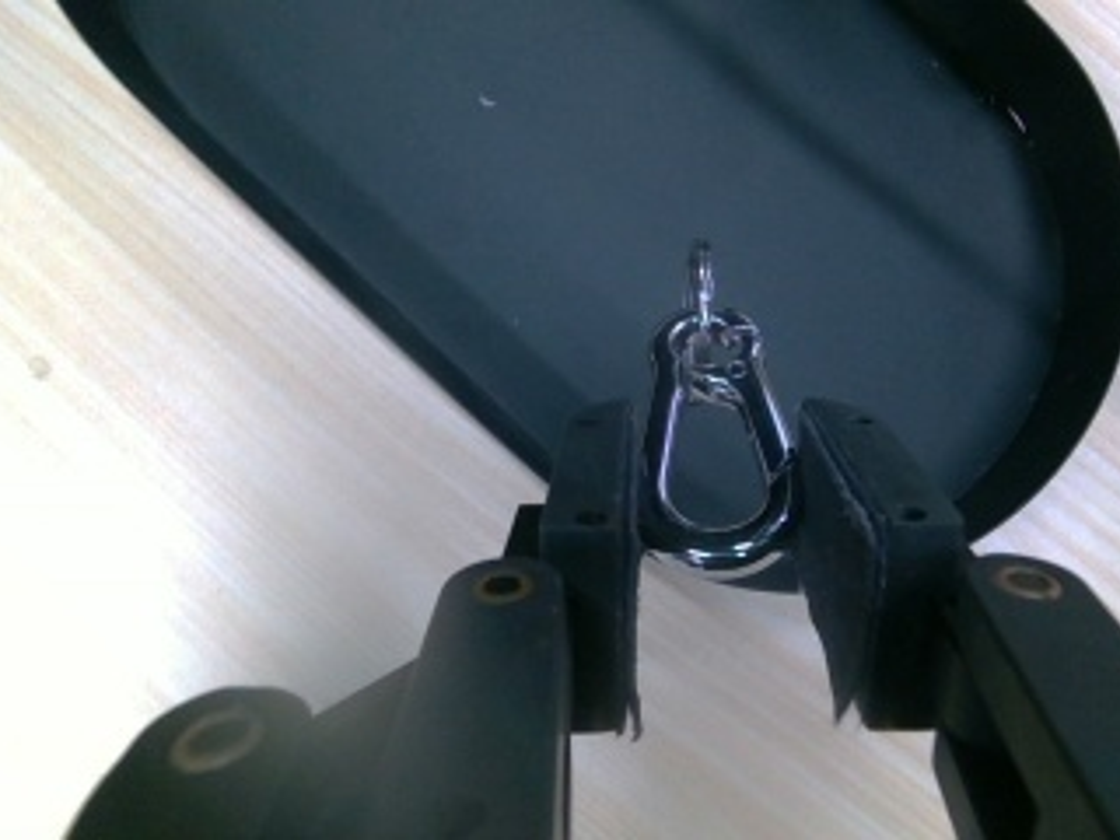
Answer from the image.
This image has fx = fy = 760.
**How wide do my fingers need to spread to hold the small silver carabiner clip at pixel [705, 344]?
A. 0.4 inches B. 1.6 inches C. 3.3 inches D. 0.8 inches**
D. 0.8 inches

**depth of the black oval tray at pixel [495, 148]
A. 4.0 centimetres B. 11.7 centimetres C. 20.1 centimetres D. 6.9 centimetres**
C. 20.1 centimetres

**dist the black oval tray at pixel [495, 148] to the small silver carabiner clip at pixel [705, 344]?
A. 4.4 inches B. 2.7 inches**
A. 4.4 inches

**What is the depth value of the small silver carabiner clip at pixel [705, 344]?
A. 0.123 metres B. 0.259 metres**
A. 0.123 metres

